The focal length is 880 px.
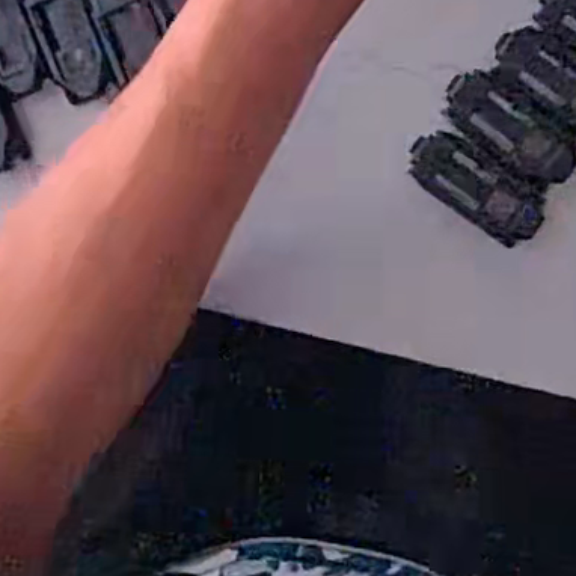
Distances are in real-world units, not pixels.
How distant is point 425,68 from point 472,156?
4.3 centimetres

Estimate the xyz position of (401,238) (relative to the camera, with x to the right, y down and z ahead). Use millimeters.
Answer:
(43, -19, 335)

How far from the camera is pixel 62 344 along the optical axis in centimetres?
26.1

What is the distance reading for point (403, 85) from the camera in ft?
1.073

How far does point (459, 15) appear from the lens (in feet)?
1.049

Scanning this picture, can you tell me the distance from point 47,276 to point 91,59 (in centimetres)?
10.5

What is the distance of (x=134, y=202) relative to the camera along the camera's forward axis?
251 millimetres

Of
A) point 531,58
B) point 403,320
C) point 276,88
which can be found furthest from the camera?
point 403,320

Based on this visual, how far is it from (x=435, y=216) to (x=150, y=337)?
11.9cm

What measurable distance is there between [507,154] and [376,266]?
0.065m

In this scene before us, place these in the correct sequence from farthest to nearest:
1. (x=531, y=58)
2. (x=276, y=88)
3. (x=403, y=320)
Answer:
(x=403, y=320)
(x=531, y=58)
(x=276, y=88)

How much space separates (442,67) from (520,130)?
42mm

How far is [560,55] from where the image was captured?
0.300m

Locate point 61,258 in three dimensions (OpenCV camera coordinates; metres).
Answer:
(-0.064, -0.009, 0.250)

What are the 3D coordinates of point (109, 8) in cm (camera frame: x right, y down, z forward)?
(-6.6, -10.3, 31.7)

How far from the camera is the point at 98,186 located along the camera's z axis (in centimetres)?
24.8

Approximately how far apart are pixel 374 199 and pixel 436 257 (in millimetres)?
32

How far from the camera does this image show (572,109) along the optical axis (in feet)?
0.986

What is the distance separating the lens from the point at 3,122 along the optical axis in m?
0.324

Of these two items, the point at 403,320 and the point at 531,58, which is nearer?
the point at 531,58

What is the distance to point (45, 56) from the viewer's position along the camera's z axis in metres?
0.319

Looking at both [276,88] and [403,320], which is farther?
[403,320]
